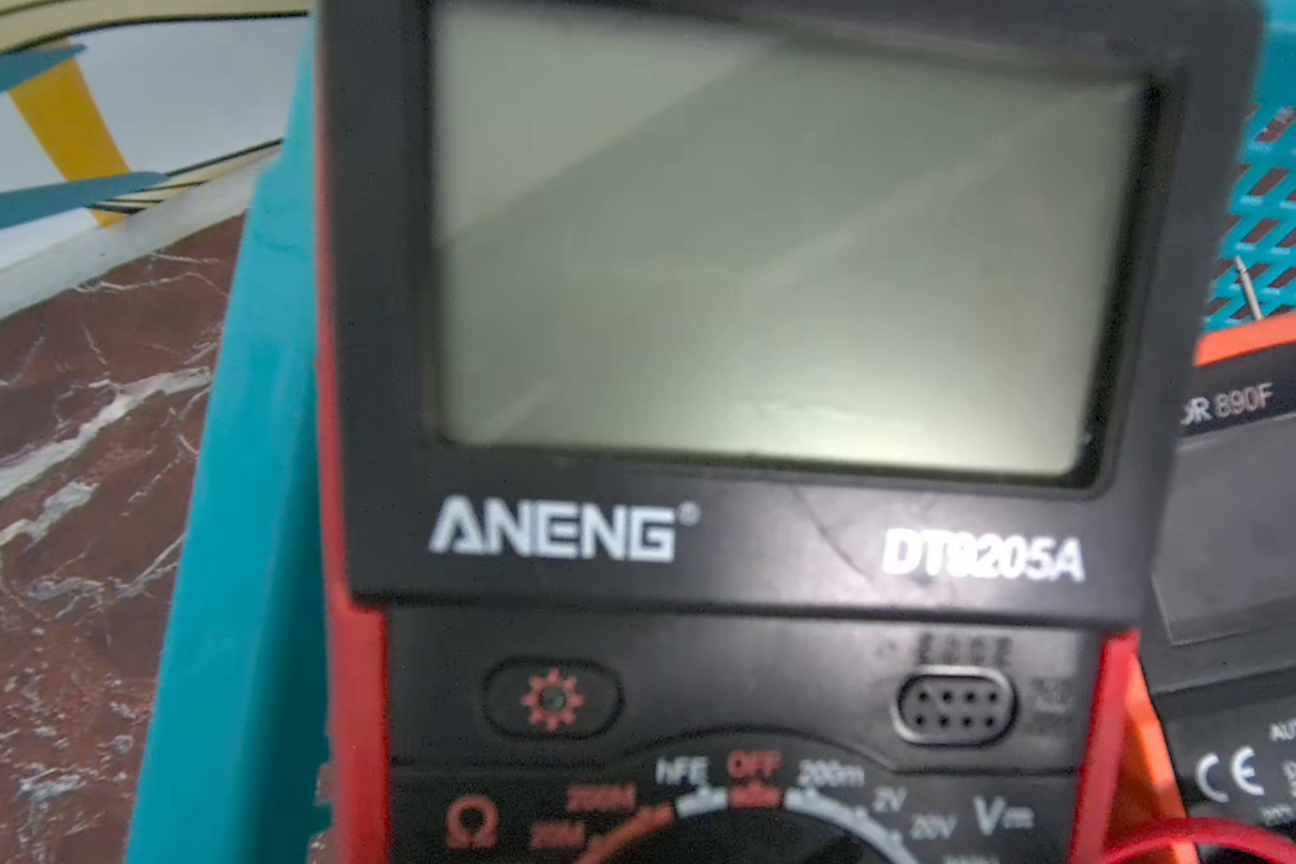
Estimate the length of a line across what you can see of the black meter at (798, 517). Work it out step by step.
True span ≈ 7.9 cm
Edges: (325, 517), (1156, 517)
Span in the image = 1156 − 325 = 831 px
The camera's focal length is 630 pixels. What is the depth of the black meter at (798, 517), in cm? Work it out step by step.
Depth = focal length × true span ÷ span in the image = 630 × 7.9 ÷ 831 = 6.0 cm
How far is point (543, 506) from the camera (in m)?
0.06
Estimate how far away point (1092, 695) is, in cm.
6.7
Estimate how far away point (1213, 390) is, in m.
0.11
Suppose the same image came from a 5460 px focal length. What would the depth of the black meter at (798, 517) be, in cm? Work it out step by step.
Depth = focal length × true span ÷ span in the image = 5460 × 7.9 ÷ 831 = 51.9 cm
